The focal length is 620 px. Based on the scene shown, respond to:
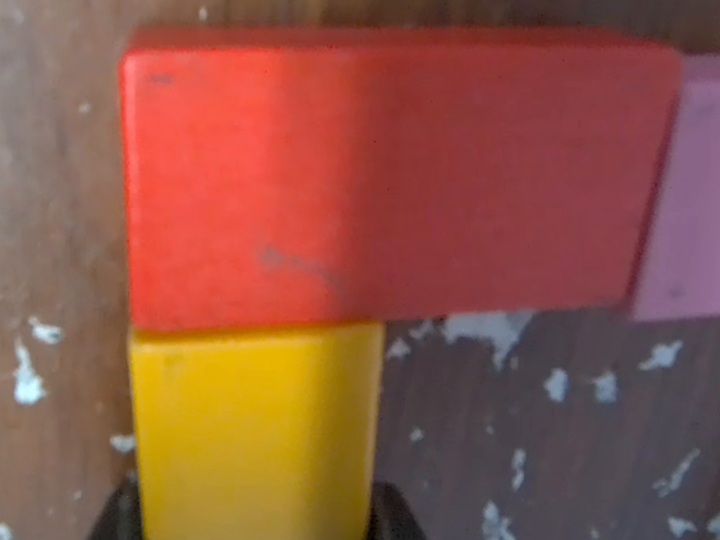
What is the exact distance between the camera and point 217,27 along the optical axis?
67 mm

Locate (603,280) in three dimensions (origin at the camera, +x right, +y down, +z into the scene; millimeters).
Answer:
(28, 0, 83)

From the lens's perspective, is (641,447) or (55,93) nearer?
(55,93)

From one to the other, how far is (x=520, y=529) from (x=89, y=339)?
8.0cm

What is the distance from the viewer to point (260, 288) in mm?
68

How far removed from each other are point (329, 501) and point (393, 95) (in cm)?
4.6

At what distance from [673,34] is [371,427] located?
6.0 cm

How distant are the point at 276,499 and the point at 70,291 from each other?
0.116 ft

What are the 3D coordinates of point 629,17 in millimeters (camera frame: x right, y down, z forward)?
(33, -30, 84)

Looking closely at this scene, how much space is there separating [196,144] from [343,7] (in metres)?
0.025

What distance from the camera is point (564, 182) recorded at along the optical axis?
0.245 ft

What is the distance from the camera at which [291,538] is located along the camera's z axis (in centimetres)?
8.2

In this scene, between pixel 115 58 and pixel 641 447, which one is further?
pixel 641 447

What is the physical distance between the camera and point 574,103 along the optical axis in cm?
7.1

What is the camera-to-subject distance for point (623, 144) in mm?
75

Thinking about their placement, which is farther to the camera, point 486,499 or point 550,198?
point 486,499

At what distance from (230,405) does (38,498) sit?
42 mm

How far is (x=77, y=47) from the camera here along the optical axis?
0.064 m

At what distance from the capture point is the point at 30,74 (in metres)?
0.064

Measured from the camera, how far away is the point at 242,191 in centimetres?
6.4

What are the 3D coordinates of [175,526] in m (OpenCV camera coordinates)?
(-0.023, 0.029, 0.077)
